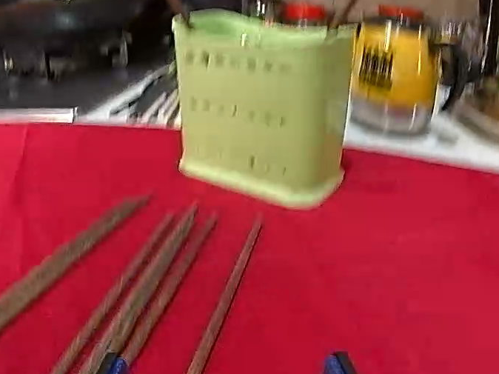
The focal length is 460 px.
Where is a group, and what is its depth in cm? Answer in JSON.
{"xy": [137, 300], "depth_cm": 26.9}
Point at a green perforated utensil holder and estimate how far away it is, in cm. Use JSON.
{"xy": [263, 107], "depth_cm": 33.2}
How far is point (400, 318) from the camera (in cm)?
25.7
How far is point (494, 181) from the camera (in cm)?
40.0
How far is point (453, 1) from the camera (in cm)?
66.6
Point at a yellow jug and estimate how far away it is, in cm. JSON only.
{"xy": [392, 73], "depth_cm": 44.3}
